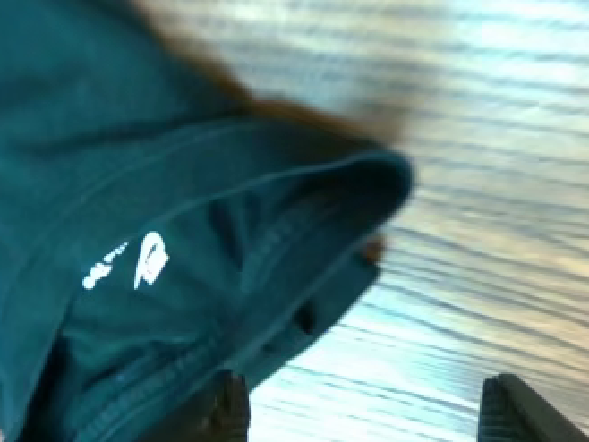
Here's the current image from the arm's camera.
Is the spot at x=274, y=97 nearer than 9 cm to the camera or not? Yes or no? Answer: no
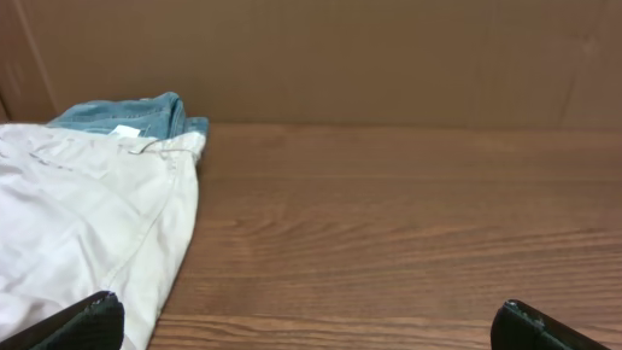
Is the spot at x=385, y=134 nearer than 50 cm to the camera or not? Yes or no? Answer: no
